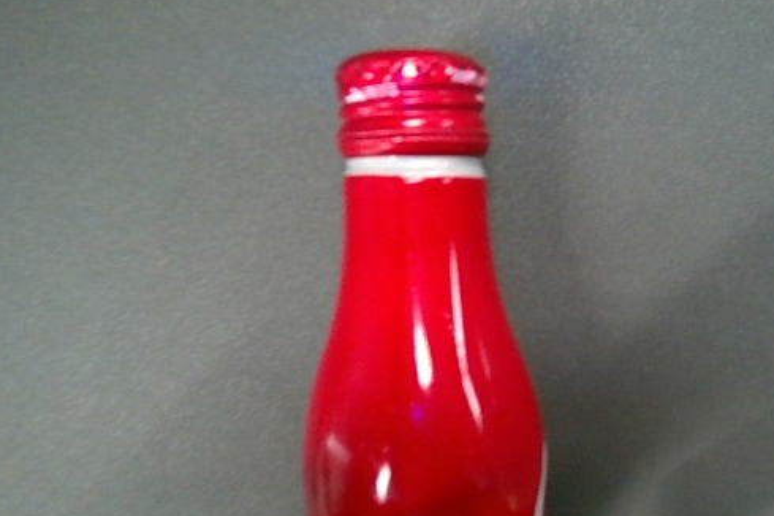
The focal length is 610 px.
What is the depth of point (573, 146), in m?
0.135
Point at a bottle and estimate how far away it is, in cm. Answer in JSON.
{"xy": [424, 451], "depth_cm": 11.3}
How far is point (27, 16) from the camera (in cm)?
13.3
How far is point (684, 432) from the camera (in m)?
0.150
